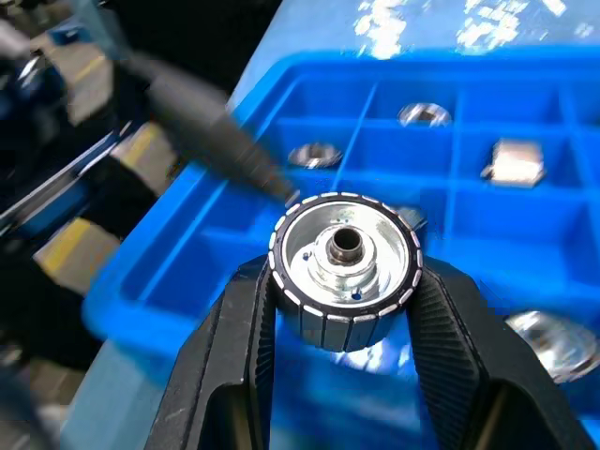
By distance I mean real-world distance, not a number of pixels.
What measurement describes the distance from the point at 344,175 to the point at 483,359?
0.131 meters

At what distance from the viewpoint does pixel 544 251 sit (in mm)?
169

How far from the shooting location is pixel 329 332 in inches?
3.22

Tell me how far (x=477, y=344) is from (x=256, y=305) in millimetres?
41

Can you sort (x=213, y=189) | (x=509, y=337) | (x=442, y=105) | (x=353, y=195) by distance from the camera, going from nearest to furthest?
(x=509, y=337), (x=353, y=195), (x=213, y=189), (x=442, y=105)

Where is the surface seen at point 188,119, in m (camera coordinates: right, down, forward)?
(-0.031, -0.031, 0.108)

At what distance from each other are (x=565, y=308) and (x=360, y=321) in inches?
4.03

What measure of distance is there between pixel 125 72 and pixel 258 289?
0.085 meters

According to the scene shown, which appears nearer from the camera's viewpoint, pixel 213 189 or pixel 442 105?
pixel 213 189

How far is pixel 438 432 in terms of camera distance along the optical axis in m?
0.072

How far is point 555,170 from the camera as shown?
0.183 m

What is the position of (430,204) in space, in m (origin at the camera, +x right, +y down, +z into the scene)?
(0.065, -0.010, 0.174)

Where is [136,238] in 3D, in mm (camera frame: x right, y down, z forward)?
(-62, 5, 146)

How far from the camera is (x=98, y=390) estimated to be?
16.6 cm

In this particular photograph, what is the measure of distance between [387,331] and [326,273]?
0.069ft

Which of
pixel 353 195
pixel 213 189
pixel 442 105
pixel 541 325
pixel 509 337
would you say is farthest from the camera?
pixel 442 105

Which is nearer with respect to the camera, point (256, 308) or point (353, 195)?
point (256, 308)

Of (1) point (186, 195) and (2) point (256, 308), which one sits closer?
(2) point (256, 308)

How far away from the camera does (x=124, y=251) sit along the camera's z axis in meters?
0.142

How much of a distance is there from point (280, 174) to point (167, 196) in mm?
73

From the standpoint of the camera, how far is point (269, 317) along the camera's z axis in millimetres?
78

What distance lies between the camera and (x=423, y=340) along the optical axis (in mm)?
81

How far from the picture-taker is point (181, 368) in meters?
0.062
